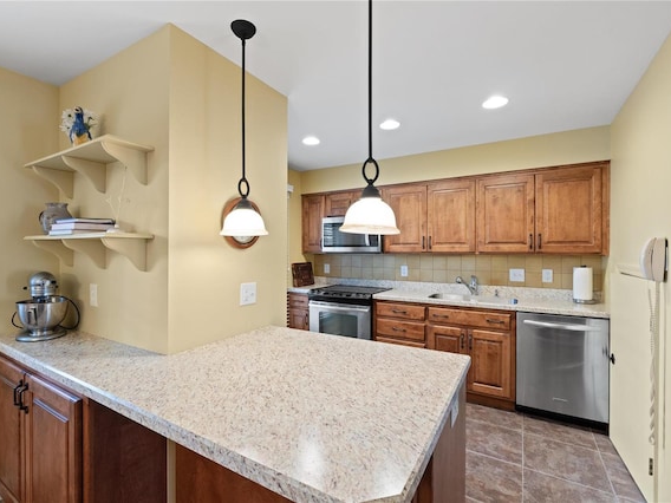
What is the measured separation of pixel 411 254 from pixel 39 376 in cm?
327

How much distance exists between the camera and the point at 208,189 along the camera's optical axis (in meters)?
1.66

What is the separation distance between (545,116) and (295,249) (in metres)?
2.82

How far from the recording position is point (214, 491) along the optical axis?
121 centimetres

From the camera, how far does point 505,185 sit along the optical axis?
3.17 m

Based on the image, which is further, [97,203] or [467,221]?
[467,221]

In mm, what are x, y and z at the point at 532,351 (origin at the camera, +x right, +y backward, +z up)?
(1577, -2756, -802)

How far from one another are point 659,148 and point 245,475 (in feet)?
7.49

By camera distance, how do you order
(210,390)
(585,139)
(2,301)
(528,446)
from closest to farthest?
(210,390) → (2,301) → (528,446) → (585,139)

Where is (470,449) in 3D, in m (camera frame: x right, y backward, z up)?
(0.93, -2.36, -1.37)

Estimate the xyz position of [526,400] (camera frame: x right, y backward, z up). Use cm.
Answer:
(155, -279, -122)

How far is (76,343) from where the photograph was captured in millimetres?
1649

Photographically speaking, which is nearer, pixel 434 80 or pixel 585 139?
pixel 434 80

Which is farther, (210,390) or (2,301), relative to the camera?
(2,301)

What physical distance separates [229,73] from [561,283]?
322 cm

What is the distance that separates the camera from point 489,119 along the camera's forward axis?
8.77 ft

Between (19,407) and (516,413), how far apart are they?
130 inches

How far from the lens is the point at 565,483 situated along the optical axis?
202cm

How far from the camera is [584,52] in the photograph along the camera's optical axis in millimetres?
1763

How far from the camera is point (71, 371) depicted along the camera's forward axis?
1.26 metres

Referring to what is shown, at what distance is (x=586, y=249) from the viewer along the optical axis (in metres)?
2.85

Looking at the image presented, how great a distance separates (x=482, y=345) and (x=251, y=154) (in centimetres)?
244

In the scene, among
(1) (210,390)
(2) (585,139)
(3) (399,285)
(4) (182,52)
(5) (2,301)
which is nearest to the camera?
(1) (210,390)
